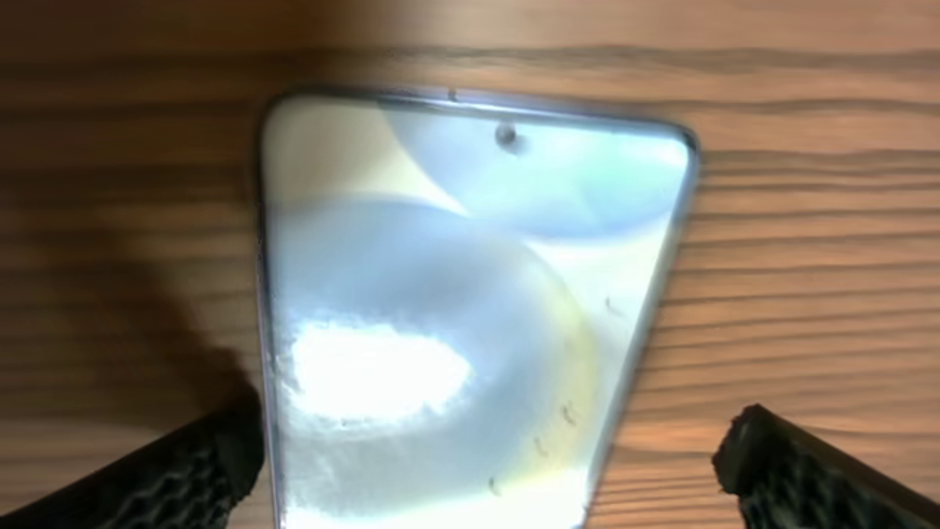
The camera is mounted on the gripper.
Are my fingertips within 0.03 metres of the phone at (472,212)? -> No.
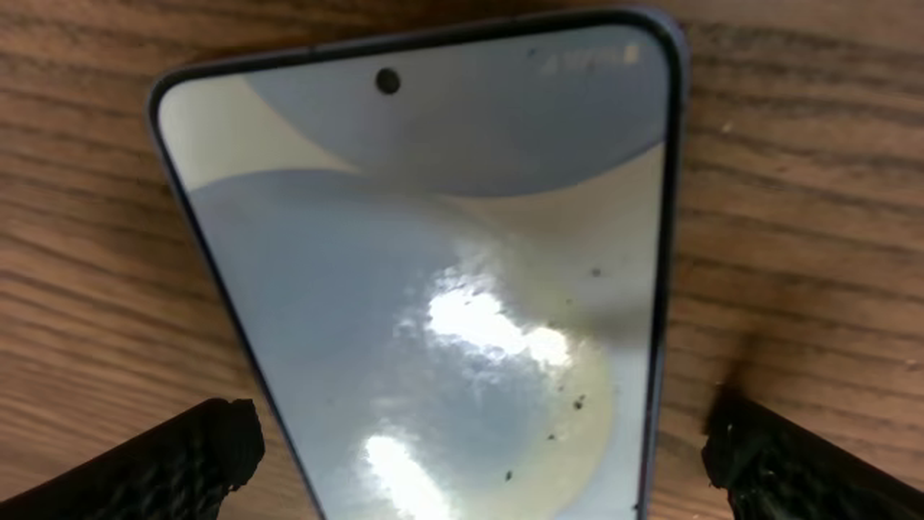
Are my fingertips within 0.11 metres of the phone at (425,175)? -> Yes.
